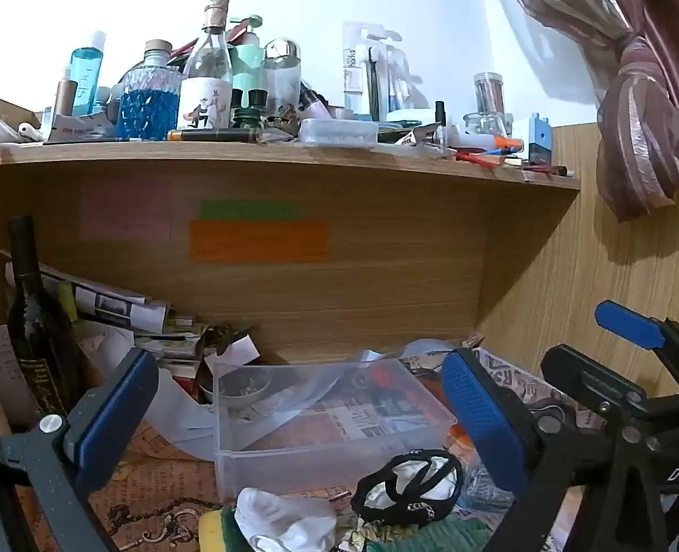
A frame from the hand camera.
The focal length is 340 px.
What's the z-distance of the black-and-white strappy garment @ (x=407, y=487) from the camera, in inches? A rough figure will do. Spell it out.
Eleven inches
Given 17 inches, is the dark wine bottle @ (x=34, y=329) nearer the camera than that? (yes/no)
Yes
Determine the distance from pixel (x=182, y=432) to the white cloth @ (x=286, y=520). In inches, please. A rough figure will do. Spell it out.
Nine inches
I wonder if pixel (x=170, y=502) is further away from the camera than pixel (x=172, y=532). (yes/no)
Yes
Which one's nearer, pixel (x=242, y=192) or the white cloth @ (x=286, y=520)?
The white cloth @ (x=286, y=520)
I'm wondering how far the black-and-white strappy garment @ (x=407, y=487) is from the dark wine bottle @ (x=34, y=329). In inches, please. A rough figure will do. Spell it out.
Fifteen inches
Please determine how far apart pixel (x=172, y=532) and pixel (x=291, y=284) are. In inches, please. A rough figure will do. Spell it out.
Fifteen inches
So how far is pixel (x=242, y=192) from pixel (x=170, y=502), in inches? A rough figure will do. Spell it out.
Sixteen inches
